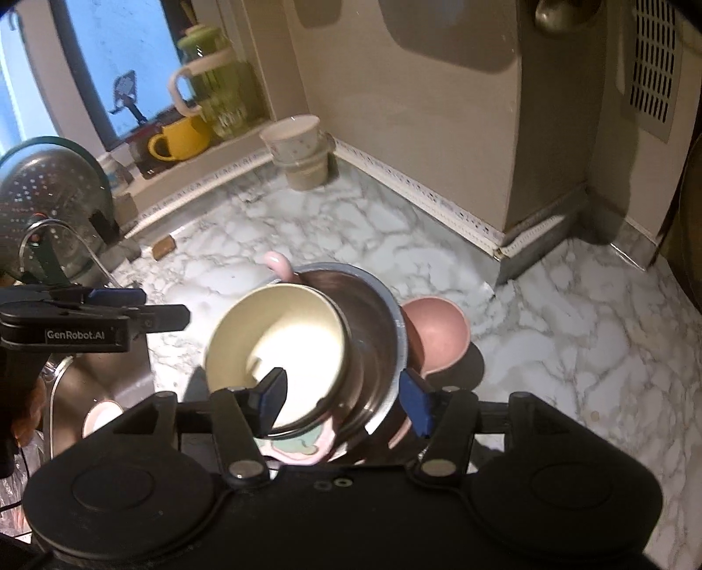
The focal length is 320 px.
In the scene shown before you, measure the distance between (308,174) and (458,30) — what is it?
0.408 metres

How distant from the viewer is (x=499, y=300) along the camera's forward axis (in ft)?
1.217

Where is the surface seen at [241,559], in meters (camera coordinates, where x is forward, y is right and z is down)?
(0.034, -0.015, 0.038)

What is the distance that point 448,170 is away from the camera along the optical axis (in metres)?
0.362

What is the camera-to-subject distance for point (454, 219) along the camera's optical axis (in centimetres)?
39.3

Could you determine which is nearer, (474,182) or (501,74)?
(501,74)

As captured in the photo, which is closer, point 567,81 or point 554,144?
point 567,81

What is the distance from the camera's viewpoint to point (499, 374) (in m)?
0.311

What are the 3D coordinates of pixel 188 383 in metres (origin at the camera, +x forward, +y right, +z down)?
(0.370, -0.197, 0.109)

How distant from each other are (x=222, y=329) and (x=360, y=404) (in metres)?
0.128

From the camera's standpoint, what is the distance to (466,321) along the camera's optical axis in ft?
0.835

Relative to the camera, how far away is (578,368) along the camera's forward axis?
29.1 centimetres

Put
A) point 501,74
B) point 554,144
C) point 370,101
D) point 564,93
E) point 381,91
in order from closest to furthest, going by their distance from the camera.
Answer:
point 501,74 < point 564,93 < point 554,144 < point 381,91 < point 370,101

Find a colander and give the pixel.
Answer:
(48, 206)

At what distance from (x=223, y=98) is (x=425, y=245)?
0.469 meters

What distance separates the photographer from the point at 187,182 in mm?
573

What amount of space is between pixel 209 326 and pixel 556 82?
0.519 meters

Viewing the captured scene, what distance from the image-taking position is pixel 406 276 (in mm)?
422

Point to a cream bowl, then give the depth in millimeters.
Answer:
(285, 338), 278 millimeters

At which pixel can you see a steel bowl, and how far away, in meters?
(373, 325), 0.263 meters
